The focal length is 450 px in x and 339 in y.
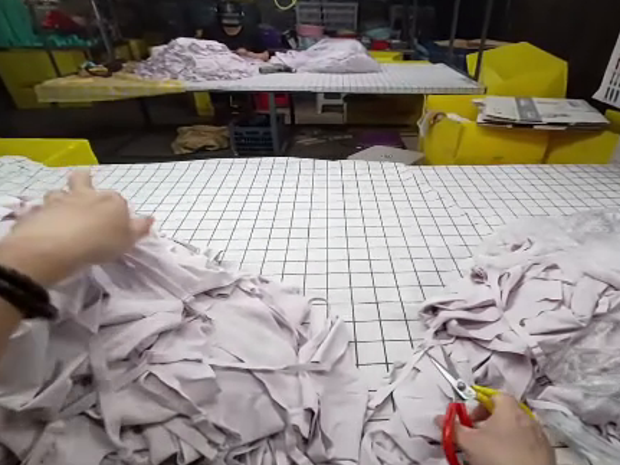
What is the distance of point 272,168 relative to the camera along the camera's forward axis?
1.266m

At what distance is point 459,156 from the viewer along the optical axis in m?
1.865

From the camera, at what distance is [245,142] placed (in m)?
3.155

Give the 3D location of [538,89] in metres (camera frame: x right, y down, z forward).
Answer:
(1.128, -0.935, 2.112)

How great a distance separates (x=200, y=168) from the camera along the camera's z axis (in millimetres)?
1273

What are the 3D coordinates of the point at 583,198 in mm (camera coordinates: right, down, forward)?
(667, -110, 1032)

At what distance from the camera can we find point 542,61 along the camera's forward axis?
213.6cm

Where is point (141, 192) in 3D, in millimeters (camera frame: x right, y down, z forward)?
(-394, -127, 1131)

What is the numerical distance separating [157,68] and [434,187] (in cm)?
227.6

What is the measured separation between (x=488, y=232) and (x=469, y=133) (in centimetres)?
111.4

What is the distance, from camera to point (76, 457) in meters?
0.373

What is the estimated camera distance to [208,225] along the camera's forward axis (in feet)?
3.180

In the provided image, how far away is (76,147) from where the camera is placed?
1593 mm

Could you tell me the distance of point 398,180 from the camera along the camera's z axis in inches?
45.48
